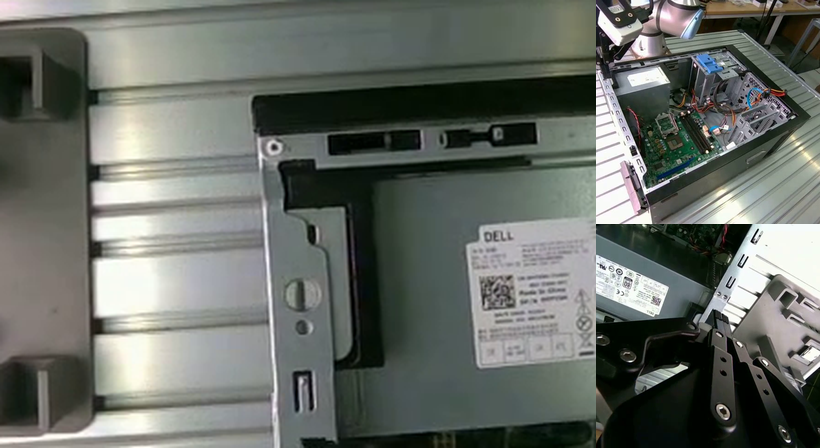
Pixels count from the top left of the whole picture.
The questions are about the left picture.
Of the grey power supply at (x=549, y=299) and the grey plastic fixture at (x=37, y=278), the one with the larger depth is the grey plastic fixture.
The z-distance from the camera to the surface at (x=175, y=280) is 37.4 centimetres.
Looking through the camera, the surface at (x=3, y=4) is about 37.2 centimetres away.
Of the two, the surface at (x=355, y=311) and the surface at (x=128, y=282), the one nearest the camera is the surface at (x=355, y=311).
